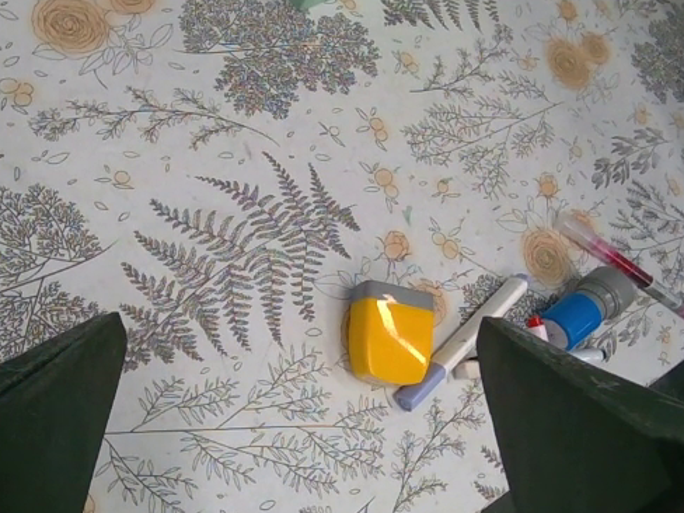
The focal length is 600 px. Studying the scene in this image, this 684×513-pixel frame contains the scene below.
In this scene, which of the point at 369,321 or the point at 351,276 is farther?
the point at 351,276

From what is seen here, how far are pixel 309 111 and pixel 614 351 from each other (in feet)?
0.849

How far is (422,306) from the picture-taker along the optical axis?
1.091 ft

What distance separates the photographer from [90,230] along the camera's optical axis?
29.1cm

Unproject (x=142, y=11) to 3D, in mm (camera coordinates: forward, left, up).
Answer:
(338, 115, 140)

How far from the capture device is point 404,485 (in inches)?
12.72

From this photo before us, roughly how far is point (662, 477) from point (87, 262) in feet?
0.877

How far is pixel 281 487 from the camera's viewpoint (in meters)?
0.295

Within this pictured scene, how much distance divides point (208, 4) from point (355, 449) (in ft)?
0.888

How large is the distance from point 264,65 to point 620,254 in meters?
0.284

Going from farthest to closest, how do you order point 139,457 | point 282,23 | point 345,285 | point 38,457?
point 282,23 → point 345,285 → point 139,457 → point 38,457

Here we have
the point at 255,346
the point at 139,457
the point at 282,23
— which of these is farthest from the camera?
the point at 282,23

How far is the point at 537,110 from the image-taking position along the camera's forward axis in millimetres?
454

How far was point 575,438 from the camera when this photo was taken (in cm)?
9.9

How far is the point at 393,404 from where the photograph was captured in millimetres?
334

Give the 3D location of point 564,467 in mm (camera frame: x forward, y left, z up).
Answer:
(103, -37, -35)

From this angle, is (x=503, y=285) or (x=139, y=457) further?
(x=503, y=285)

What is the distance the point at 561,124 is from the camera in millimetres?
460

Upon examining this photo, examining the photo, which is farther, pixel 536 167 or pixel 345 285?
pixel 536 167

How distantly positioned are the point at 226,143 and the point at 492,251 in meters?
0.183

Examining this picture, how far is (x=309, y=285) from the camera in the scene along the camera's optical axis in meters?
0.333

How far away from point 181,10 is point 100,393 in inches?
11.17

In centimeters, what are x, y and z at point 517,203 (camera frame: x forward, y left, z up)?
(41.8, -11.9, 3.6)
